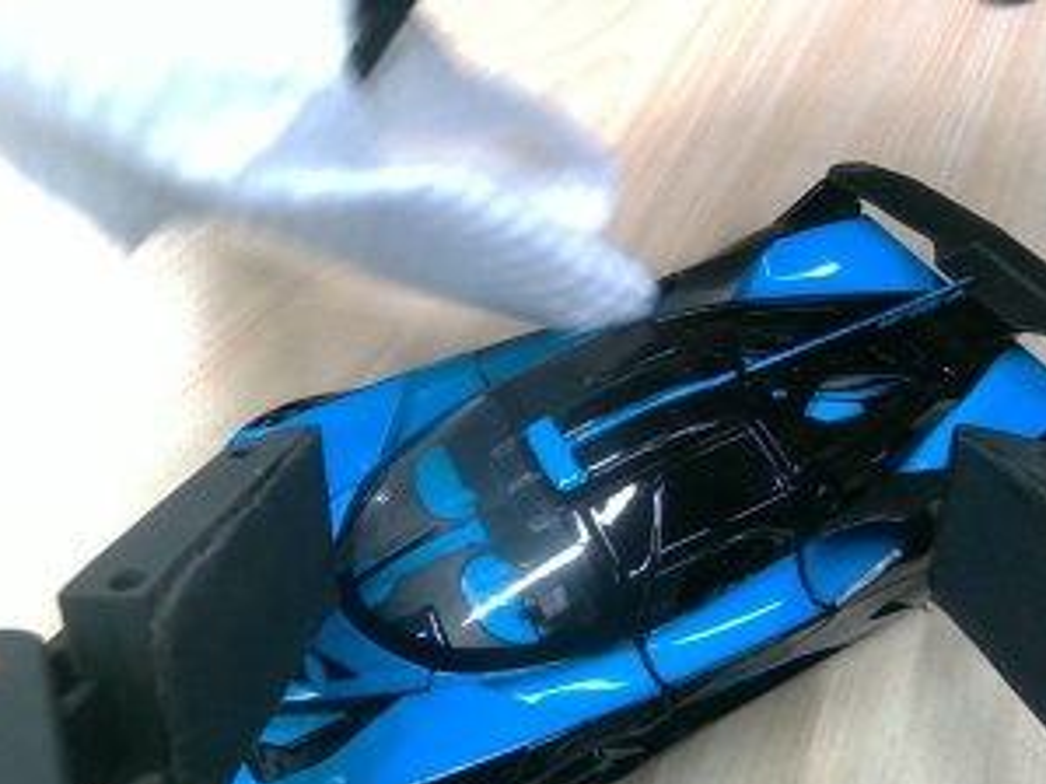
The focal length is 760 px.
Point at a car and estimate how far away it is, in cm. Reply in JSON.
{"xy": [634, 498], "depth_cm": 9.7}
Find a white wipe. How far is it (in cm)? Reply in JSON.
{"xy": [176, 110], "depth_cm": 7.9}
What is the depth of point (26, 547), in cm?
12.8
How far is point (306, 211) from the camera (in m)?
0.08
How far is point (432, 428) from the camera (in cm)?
11.2
